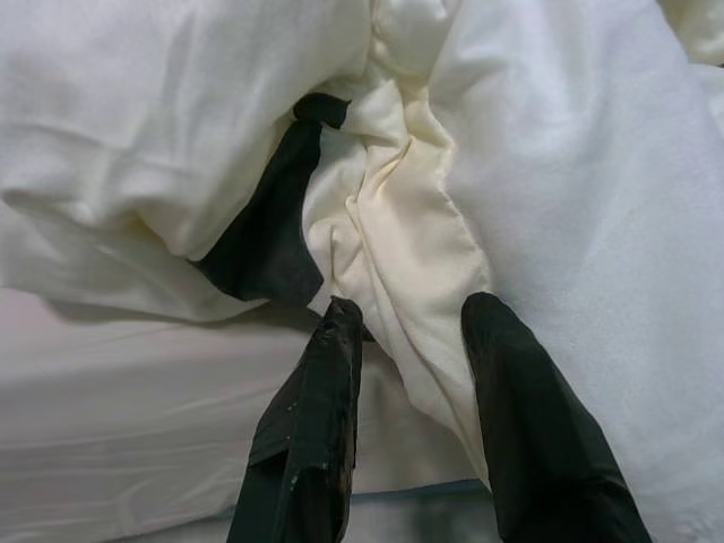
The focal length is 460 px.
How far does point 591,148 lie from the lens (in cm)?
10.4

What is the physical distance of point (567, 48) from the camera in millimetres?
107

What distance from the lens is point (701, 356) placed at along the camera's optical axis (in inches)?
3.82

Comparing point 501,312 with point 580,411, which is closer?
point 580,411

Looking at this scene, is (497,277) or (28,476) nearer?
(497,277)

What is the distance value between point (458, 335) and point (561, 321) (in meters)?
0.023

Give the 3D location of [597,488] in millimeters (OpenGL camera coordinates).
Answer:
(31, -29, -61)

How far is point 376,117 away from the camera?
0.129m

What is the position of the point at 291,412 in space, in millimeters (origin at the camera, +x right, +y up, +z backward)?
(-12, -22, -71)

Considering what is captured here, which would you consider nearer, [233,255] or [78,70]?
[78,70]

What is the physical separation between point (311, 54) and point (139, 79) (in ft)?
0.114

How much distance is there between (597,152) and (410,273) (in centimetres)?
5.3

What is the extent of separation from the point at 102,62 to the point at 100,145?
1.5 centimetres

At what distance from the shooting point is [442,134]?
12.4 centimetres

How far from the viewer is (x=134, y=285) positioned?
0.133 meters

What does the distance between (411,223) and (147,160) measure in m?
0.067

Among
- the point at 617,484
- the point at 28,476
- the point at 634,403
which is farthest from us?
the point at 28,476

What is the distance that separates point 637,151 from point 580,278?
36mm

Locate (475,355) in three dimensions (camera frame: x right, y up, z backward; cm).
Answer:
(2.2, -1.7, -9.3)

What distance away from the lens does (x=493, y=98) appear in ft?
0.362

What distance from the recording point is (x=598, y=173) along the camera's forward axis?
0.348 feet

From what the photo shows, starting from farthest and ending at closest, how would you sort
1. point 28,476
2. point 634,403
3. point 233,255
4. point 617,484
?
point 28,476 > point 233,255 > point 634,403 > point 617,484

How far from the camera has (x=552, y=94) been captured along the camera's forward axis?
10.6 centimetres
